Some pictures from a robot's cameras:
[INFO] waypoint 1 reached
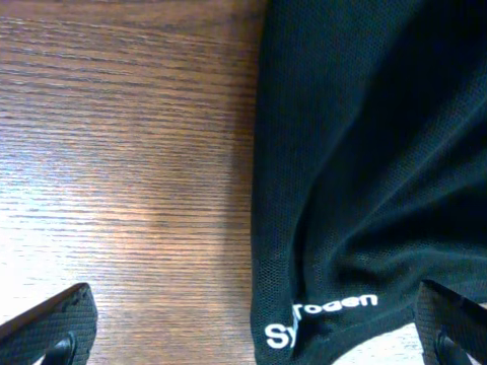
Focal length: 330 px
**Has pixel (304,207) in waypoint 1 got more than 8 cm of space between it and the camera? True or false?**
true

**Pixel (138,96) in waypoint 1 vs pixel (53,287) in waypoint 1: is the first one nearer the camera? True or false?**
true

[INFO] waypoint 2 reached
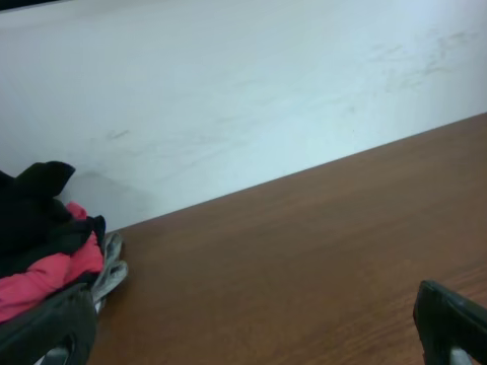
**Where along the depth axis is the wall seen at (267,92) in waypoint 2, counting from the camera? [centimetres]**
61.6 cm, roughly.

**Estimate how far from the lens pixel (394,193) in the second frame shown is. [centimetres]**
It's 52.8 cm away.

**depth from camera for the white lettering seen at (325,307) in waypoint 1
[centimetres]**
I'd say 11.9 cm.

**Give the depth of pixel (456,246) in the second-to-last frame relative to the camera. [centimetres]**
That's 11.6 cm.

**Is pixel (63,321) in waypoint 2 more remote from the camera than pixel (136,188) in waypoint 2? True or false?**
false

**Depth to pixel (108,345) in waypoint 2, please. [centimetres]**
I'd estimate 37.1 cm.

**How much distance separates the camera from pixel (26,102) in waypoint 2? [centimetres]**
I'd estimate 52.7 cm.

